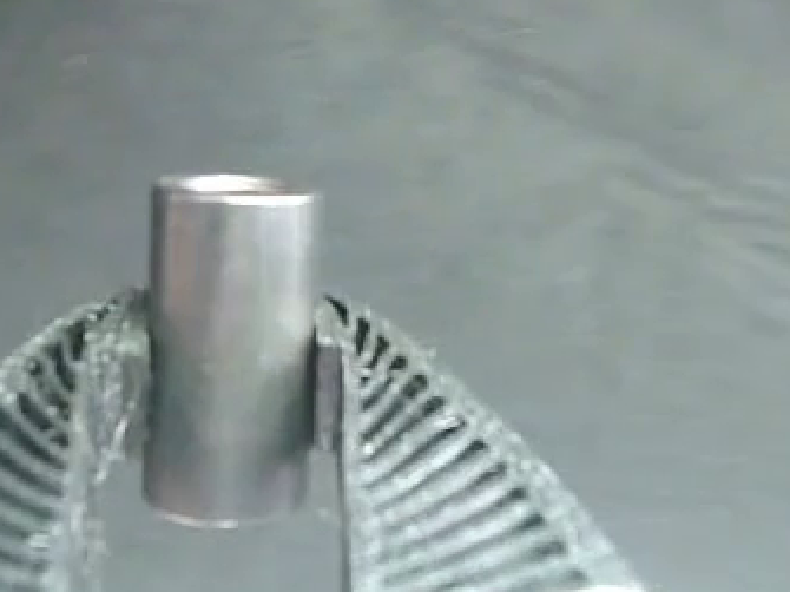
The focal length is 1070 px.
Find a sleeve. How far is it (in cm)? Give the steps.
Pixel: (234, 251)
Edges: (224, 522), (235, 176)
Span in the image = sqrt((235 - 224)^2 + (522 - 176)^2) = 346 px
Actual span ≈ 3.9 cm
Distance = focal length * actual span / span in the image = 1070 * 3.9 / 346 = 12.1 cm
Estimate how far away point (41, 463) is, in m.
0.10
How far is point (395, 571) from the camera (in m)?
0.09
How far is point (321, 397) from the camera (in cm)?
12.4
